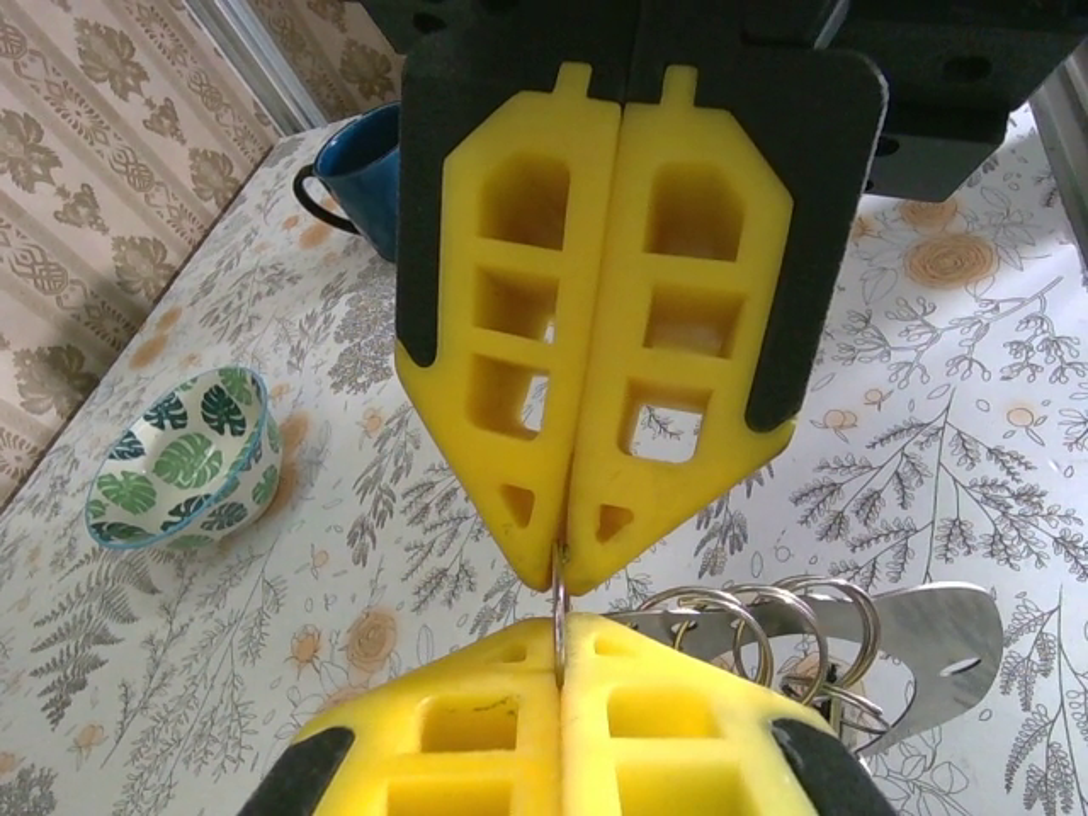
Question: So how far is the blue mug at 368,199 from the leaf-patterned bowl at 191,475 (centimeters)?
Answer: 21.6 centimeters

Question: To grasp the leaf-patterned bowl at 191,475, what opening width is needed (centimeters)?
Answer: 11.8 centimeters

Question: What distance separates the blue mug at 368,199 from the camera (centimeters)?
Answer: 45.4 centimeters

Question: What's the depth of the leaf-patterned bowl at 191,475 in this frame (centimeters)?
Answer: 42.0 centimeters

